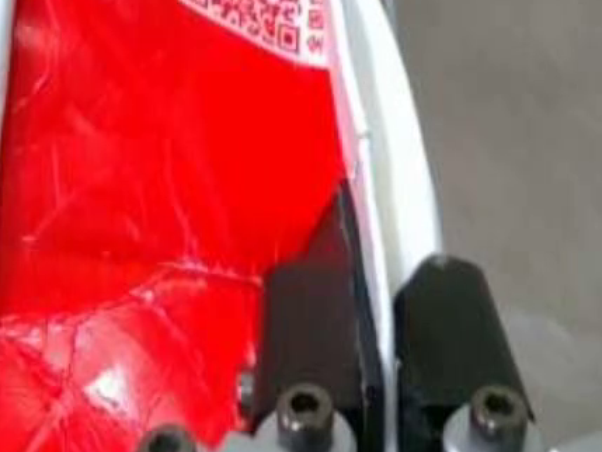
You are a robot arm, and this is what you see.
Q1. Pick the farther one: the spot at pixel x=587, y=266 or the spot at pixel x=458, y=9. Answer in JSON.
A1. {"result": "spot at pixel x=458, y=9"}

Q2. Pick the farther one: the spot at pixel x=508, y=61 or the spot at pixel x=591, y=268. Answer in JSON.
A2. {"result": "spot at pixel x=508, y=61"}

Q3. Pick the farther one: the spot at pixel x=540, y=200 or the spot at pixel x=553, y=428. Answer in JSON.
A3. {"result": "spot at pixel x=540, y=200"}

